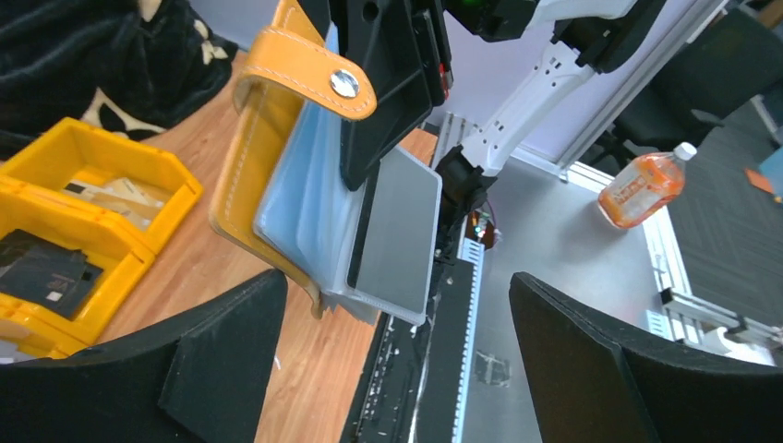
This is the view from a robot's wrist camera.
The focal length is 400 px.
How far forward along the gripper's pointing direction does the grey credit card sit relative to the gripper's fingertips?
About 0.050 metres.
